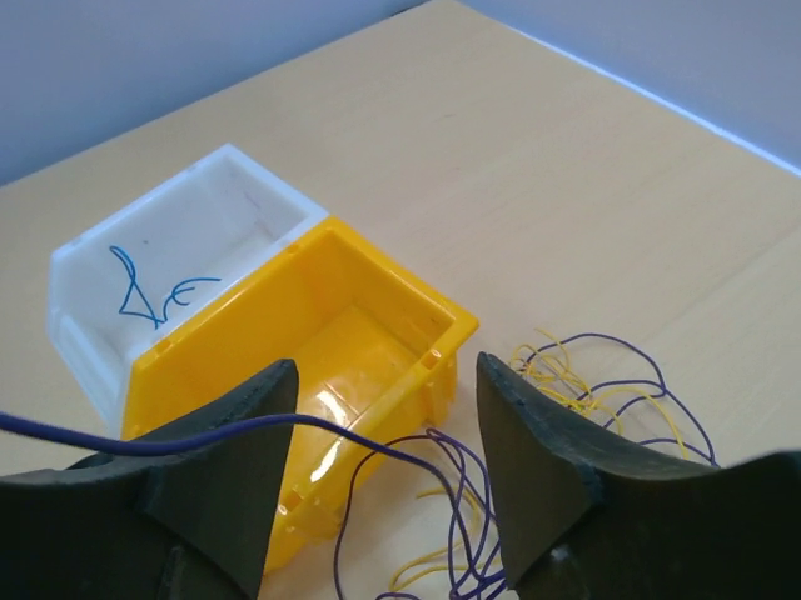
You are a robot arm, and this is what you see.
forward reach from the gripper tips to the yellow bin at column 401, row 278: 105 millimetres.
forward reach from the gripper tips to the white bin at column 88, row 328: 114 millimetres.
